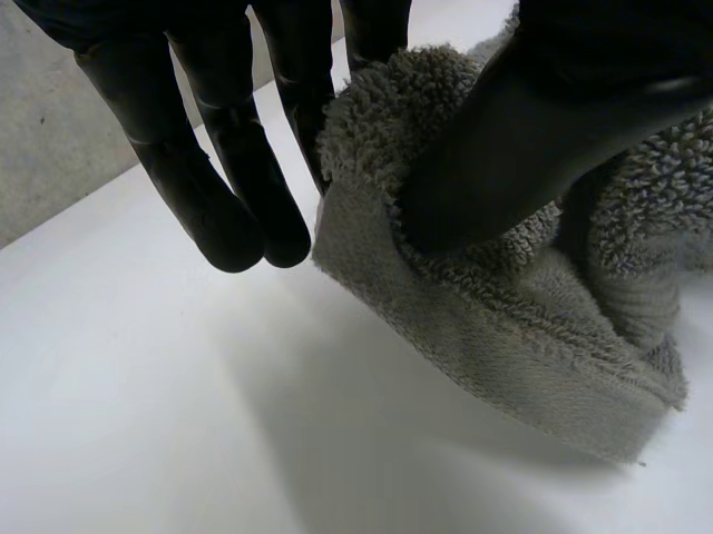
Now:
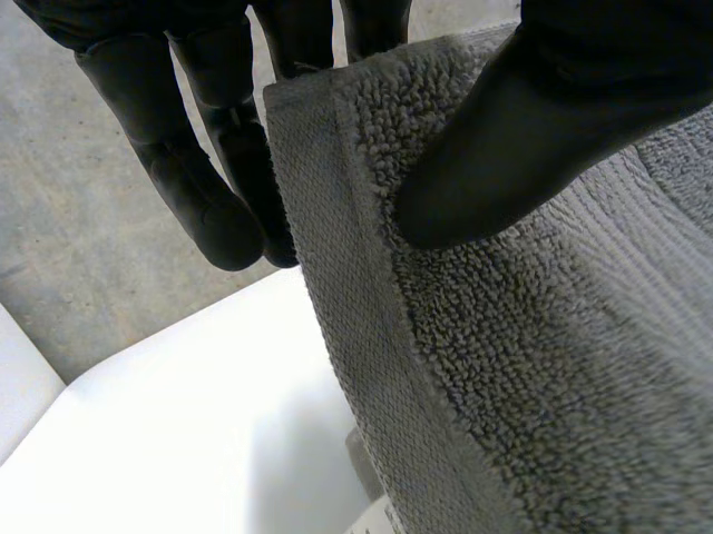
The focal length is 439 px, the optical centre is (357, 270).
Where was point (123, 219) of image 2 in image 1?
out of view
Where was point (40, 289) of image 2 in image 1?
out of view
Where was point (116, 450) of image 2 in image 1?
out of view
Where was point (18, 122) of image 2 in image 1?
out of view
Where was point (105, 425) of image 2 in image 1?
out of view
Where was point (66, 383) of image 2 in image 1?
out of view
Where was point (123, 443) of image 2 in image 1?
out of view
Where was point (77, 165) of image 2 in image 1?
out of view
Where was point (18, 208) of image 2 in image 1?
out of view
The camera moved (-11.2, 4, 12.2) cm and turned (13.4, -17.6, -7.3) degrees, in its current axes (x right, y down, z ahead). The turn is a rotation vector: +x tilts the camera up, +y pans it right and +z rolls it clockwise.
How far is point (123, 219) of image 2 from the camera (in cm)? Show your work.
Match in image 1: out of view, so can't triangulate
Estimated depth ≈ 49.3 cm
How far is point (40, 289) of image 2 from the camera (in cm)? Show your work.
Match in image 1: out of view, so can't triangulate
Estimated depth ≈ 48.8 cm
